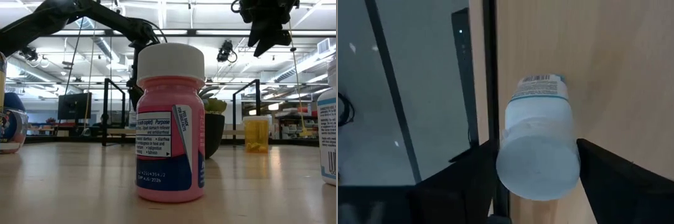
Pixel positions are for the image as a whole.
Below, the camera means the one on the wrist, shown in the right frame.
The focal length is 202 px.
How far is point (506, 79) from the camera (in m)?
0.160
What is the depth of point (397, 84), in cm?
123.3
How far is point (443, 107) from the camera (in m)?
1.228
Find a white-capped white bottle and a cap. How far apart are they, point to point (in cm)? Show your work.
White-capped white bottle: pixel (538, 149), depth ≈ 8.6 cm
Cap: pixel (509, 134), depth ≈ 9.1 cm
Offset in the image plane ≈ 1.4 cm
Depth offset = 9.1 - 8.6 = 0.5 cm
Straight-line distance = sqrt(offset in the image plane^2 + depth offset^2) = sqrt(1.4^2 + 0.5^2) = 1.5 cm
